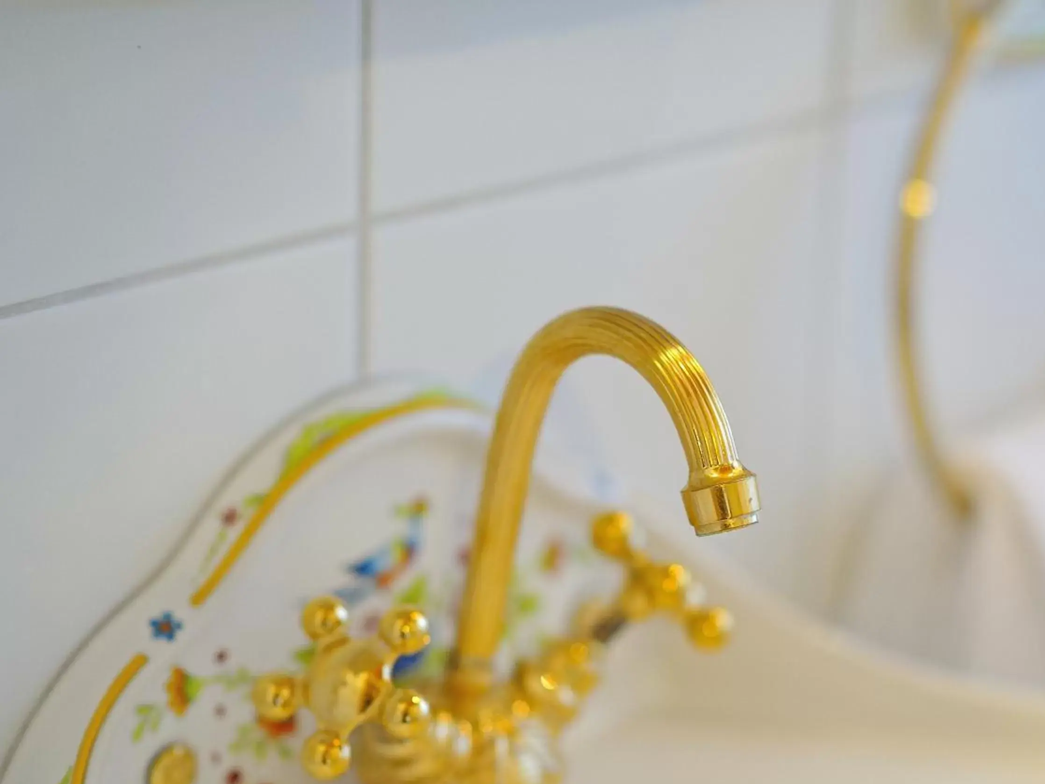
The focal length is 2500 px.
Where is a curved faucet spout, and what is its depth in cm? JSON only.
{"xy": [518, 448], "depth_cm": 70.0}
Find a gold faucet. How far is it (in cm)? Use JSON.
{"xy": [515, 720], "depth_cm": 74.1}
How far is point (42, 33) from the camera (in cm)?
64.0
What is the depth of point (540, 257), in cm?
78.3
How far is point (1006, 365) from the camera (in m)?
1.025
